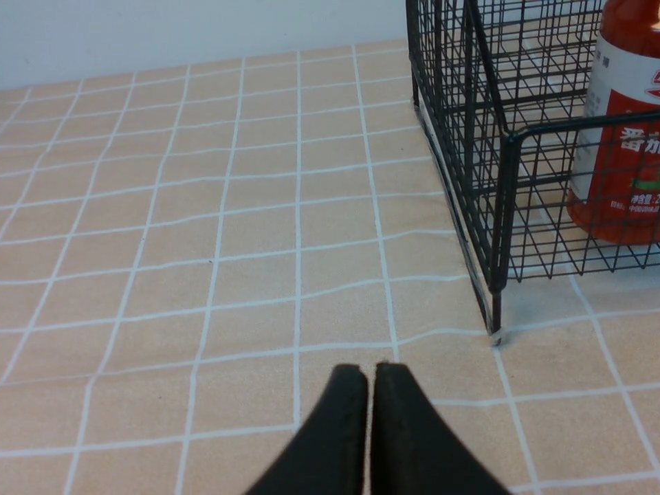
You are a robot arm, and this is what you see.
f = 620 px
Tell me the depth offset from the surface at (639, 287) to the surface at (256, 63). [cm] Answer: Approximately 24.9 centimeters.
Tell me the depth offset from the red bottle at (650, 137) to the surface at (56, 108). [cm] Answer: Approximately 30.0 centimeters.
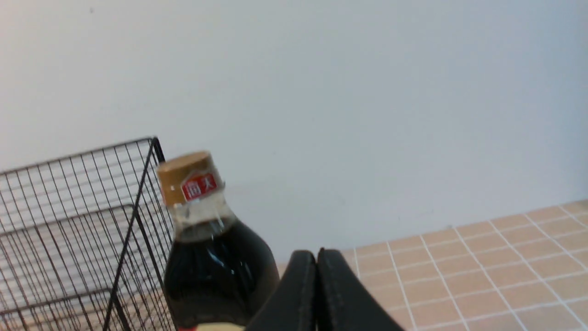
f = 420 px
Tell me the depth offset from the vinegar bottle at (216, 257) to the surface at (90, 117). [cm] Answer: Approximately 33.1 centimeters.
Tell me the depth offset from the surface at (207, 303) to the surface at (347, 61). [cm] Answer: Approximately 29.4 centimeters.
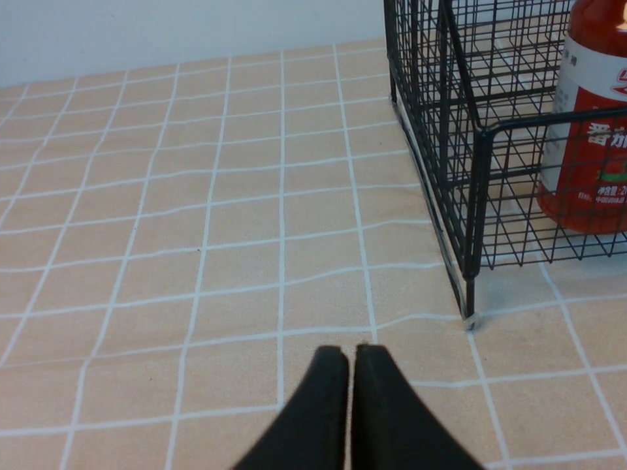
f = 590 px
Tell me the depth offset from the surface at (605, 181) to the surface at (256, 153). [cm] Answer: Approximately 18.6 centimeters.
Tell me the depth offset from the surface at (317, 376) to the surface at (241, 365). [cm] Answer: Approximately 18.9 centimeters.
